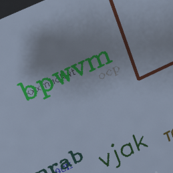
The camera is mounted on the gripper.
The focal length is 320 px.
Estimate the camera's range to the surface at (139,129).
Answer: 18.7 cm
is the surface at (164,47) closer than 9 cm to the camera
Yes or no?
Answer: no
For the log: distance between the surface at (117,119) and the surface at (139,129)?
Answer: 1.5 cm
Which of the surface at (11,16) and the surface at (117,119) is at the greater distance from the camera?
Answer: the surface at (117,119)
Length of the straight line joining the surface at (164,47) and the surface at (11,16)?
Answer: 8.4 cm
